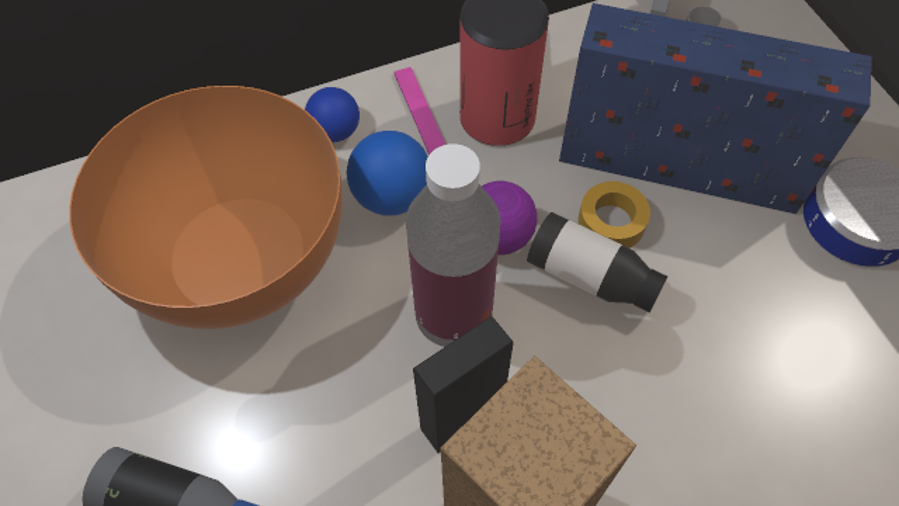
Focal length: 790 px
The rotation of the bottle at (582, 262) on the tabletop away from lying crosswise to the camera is 30°.
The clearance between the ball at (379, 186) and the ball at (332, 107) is 2.9 cm.
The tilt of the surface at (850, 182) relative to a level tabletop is 0°.
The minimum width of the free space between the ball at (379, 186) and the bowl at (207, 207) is 1.7 cm.
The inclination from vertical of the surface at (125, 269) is 30°.
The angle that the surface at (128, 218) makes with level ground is 61°.
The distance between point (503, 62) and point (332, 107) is 14.9 cm.
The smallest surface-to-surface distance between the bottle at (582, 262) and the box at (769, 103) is 6.9 cm.
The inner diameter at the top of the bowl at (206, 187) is 18.0 cm.
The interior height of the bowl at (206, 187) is 9.0 cm.
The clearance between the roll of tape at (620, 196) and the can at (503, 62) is 7.9 cm.
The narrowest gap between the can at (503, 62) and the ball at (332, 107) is 8.5 cm.
